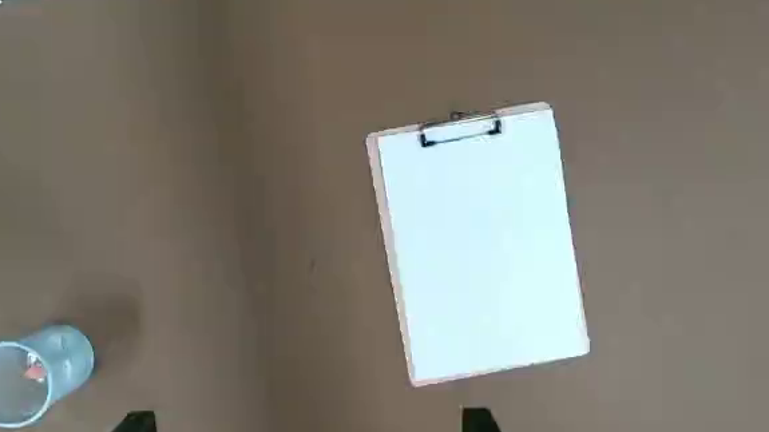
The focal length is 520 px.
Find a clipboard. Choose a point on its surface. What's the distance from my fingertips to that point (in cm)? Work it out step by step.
Where the fingertips would meet: pixel (314, 412), depth ≈ 15.6 cm
Clipboard: pixel (467, 182), depth ≈ 61.8 cm
Ahead = object depth - fingertip depth = 61.8 - 15.6 = 46.2 cm
Right of the fingertips ≈ 15.7 cm
Down from the fingertips ≈ -11.2 cm
Straight-line distance = √(ahead² + right² + down²) = √(46.2² + 15.7² + (-11.2)²) = 50.1 cm
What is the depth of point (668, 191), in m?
0.621
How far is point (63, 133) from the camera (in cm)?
61.7
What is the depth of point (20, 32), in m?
0.613
